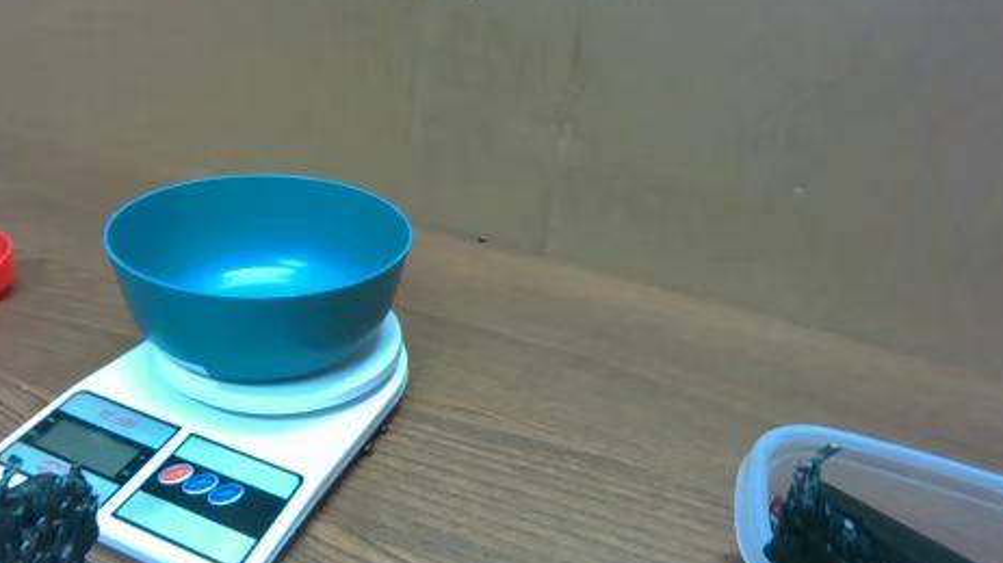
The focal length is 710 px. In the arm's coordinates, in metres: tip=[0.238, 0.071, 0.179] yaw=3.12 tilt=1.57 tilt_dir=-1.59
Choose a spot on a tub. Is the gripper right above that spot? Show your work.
Tub: at (880, 457)
Spot straight below the gripper: below the picture
Error right in the picture ~ 0.208 m
Error up in the picture ~ 0.175 m
Picture right, in the arm's axes = (cos(yaw), sin(yaw)) = (cos(3.12), sin(3.12)) = (-1.000, 0.022)
Picture up, in the arm's axes = (-sin(yaw), cos(yaw)) = (-0.022, -1.000)
Move = error right * picture right + error up * picture up = 0.208 * (-1.000, 0.022) + 0.175 * (-0.022, -1.000) = (-0.212, -0.170) m
New position = tip + move = (0.238, 0.071) + (-0.212, -0.170) = (0.026, -0.099) m
Distance to move = sqrt((-0.212)**2 + (-0.170)**2) = 0.272 m
Lined up (within 0.02 m)? 0.272 >= 0.02, so no
